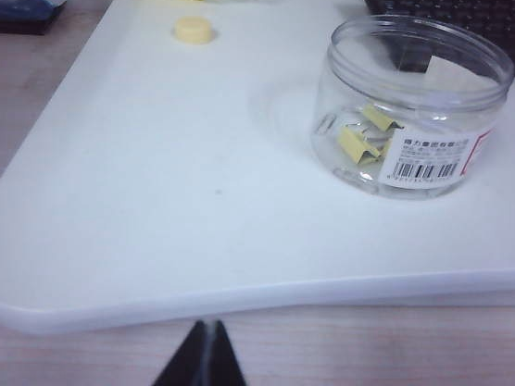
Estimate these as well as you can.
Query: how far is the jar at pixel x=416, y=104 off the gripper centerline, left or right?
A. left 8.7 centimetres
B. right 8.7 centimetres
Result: B.
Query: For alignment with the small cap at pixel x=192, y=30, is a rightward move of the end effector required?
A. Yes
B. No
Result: B.
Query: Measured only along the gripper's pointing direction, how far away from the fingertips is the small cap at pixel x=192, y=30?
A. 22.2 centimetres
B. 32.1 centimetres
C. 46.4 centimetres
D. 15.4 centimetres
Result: B.
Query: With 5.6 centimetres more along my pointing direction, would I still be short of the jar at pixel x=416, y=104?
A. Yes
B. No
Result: A.
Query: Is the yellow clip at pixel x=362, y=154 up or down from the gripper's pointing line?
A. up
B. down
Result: B.
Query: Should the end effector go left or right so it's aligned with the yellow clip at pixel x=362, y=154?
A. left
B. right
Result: B.
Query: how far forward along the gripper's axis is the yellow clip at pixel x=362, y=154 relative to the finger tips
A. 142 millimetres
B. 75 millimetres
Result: A.
